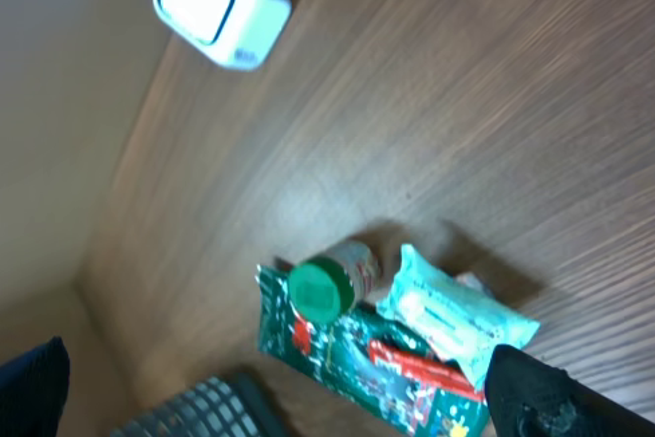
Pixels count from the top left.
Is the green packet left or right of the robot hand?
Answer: Right
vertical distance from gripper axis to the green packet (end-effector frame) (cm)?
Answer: Down 31.4 centimetres
